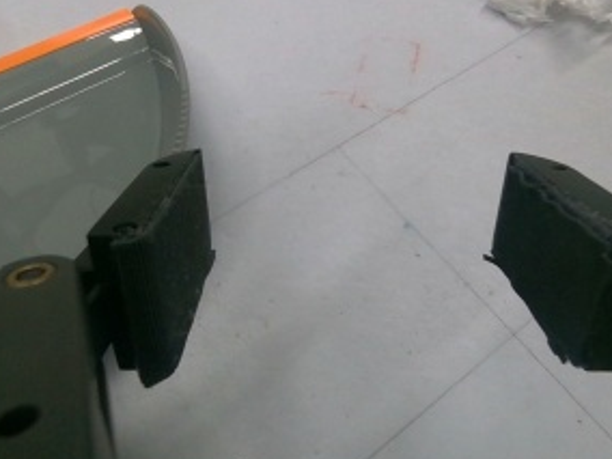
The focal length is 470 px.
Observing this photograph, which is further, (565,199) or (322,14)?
(322,14)

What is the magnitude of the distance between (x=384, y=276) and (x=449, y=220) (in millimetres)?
32

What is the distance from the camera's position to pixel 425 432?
0.13 meters

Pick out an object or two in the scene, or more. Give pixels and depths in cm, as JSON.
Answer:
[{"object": "dustpan", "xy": [1, 175], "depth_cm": 18.0}]

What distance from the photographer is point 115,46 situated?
20.8 cm

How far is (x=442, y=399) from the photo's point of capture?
0.14 meters

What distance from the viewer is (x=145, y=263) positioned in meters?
0.08

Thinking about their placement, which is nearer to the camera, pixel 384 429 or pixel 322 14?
pixel 384 429

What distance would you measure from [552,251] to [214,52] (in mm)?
173

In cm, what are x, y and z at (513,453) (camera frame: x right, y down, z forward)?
(5.9, 6.4, 12.9)

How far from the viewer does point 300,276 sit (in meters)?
0.16

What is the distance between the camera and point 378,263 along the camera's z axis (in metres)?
0.16

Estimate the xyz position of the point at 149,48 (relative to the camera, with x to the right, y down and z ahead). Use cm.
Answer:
(-6.8, -7.9, 20.7)

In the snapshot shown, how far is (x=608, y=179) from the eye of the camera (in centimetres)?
17.0

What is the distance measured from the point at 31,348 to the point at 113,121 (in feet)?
0.48

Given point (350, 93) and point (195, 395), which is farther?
point (350, 93)

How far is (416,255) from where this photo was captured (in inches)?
6.30

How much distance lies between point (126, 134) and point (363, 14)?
121 mm
